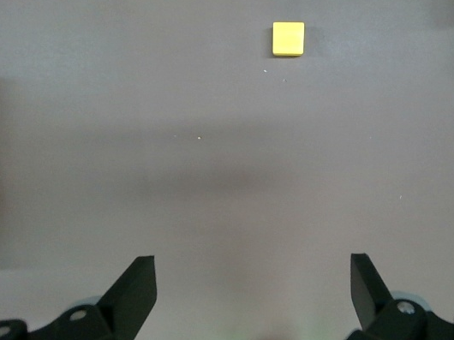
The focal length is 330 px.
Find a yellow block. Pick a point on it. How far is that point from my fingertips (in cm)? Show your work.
Where the fingertips would meet: pixel (253, 260), depth ~ 16.4 cm
Yellow block: pixel (287, 32), depth ~ 52.8 cm
Ahead = object depth - fingertip depth = 52.8 - 16.4 = 36.4 cm
Right of the fingertips ~ 3.0 cm
Down from the fingertips ~ -23.2 cm
Straight-line distance = sqrt(ahead**2 + right**2 + down**2) = sqrt(36.4**2 + 3.0**2 + (-23.2)**2) = 43.3 cm
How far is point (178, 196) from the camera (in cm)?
63.9
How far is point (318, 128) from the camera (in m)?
0.605
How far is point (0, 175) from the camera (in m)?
0.644
